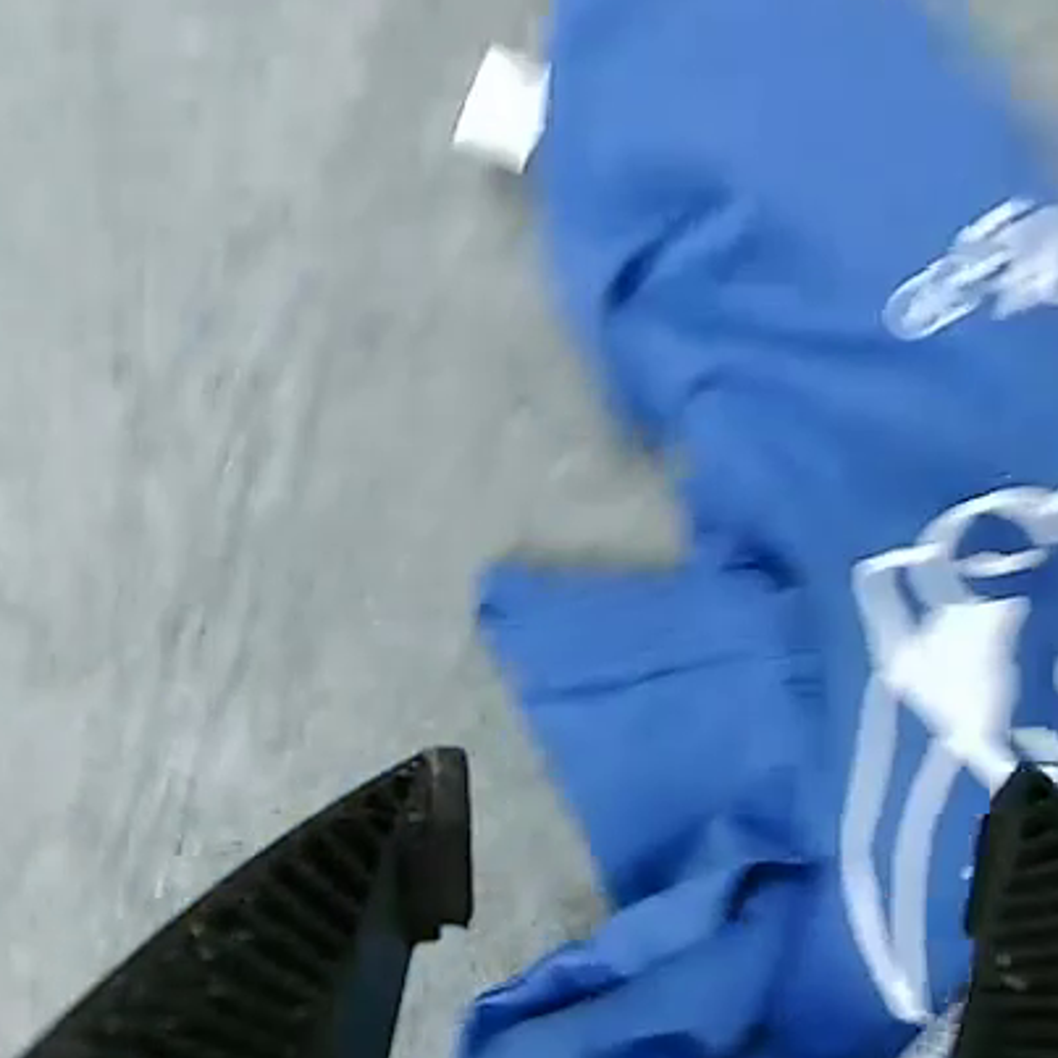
Width across the white tag, please. (in inches) Number only.
0.7

From this vantage point, how far off is the blue shirt (inches)? Number only.
9.4

how long the white tag in real life
(in inches) Number only.
1.0

